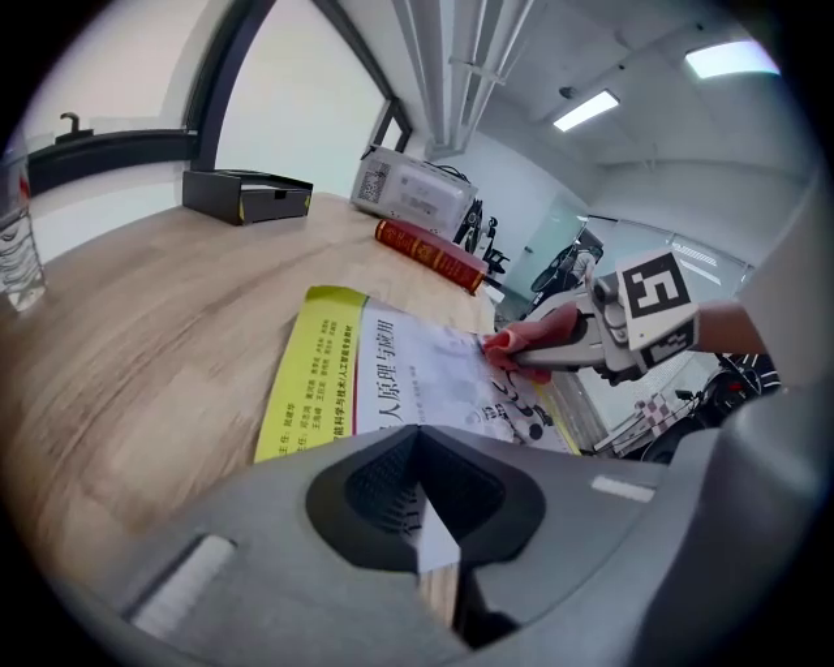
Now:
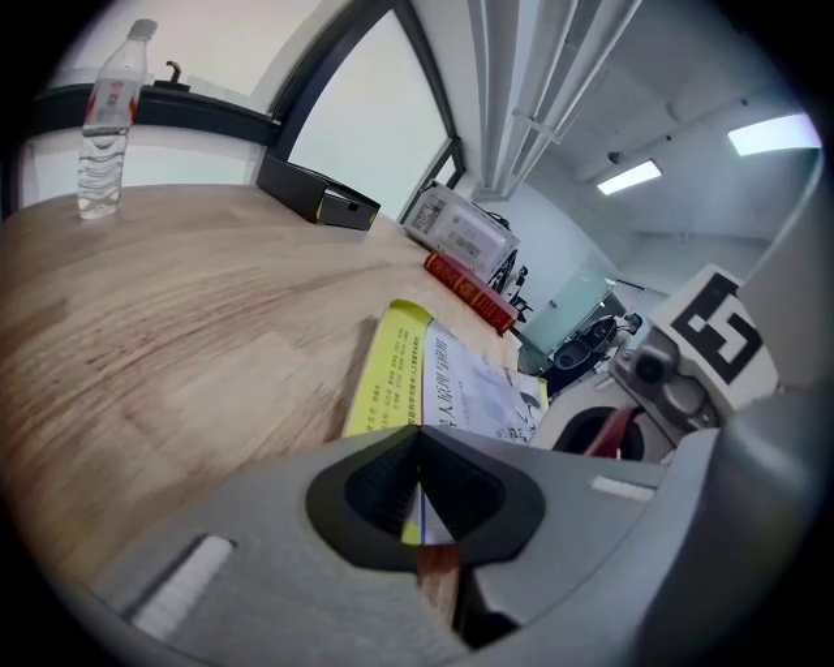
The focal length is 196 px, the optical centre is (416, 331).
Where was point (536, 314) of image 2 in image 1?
[513, 263]
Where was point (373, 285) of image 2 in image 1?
[305, 276]
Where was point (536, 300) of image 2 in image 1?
[510, 249]
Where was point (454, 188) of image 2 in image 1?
[403, 150]
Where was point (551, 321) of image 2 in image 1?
[530, 267]
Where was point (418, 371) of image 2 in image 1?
[351, 370]
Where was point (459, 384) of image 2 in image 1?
[410, 371]
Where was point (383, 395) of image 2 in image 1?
[299, 415]
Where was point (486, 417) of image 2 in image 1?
[450, 403]
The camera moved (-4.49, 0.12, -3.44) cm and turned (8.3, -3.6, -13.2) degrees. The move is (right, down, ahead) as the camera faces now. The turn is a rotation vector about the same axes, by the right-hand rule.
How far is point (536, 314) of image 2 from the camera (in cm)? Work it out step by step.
Match in image 1: (513, 263)
Lens distortion: too large to triangulate
Depth by eye ≈ 382.4 cm
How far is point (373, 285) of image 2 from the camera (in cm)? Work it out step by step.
Match in image 1: (305, 276)
Lens distortion: too large to triangulate
Depth by eye ≈ 26.6 cm
